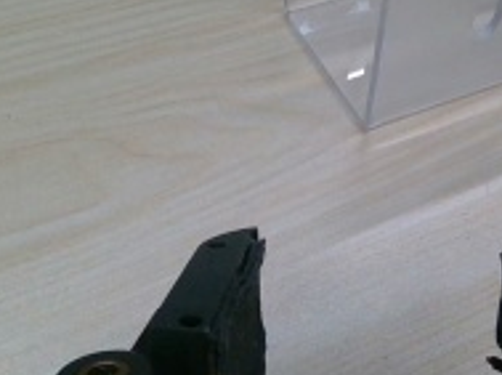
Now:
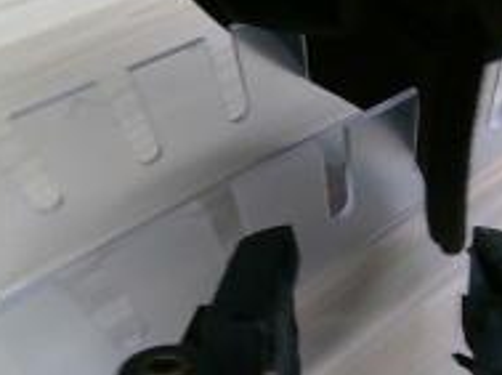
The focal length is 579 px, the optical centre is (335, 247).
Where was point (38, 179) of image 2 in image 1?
out of view
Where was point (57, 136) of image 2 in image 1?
out of view
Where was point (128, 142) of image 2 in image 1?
out of view
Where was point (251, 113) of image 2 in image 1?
out of view
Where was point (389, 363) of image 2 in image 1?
out of view
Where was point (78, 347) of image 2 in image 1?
[437, 12]
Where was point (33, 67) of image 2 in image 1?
out of view
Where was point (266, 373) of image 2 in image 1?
on the gripper
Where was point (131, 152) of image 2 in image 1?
out of view
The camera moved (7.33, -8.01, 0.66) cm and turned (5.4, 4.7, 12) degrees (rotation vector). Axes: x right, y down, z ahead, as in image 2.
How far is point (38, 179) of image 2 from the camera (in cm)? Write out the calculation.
Match in image 1: out of view, so can't triangulate
Estimated depth ≈ 19.8 cm
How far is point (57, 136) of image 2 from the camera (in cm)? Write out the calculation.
Match in image 1: out of view, so can't triangulate
Estimated depth ≈ 18.3 cm
